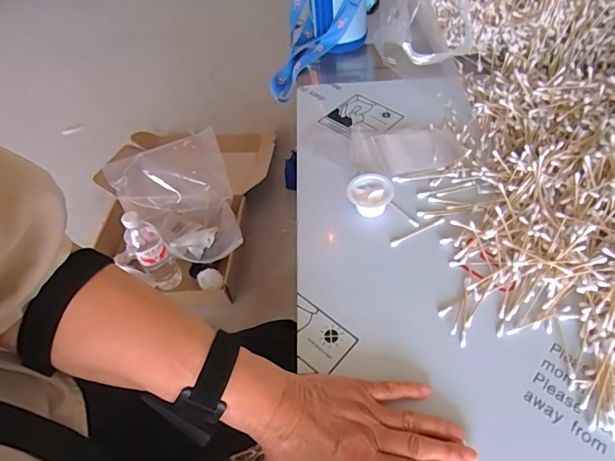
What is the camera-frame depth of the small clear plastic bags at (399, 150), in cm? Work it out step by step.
Edge pixels: (351, 155), (461, 150)
True span parallel to the image plane ~ 15.1 cm
Span in pixels = sqrt((461 - 351)**2 + (155 - 150)**2) = 110 px
Focal length ~ 420 px
Distance = focal length * true span / span in pixels = 420 * 15.1 / 110 = 57.7 cm
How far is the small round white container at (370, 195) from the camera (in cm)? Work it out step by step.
Edge pixels: (346, 193), (394, 193)
True span parallel to the image plane ~ 5.8 cm
Span in pixels = 394 - 346 = 48 px
Distance = focal length * true span / span in pixels = 420 * 5.8 / 48 = 50.8 cm
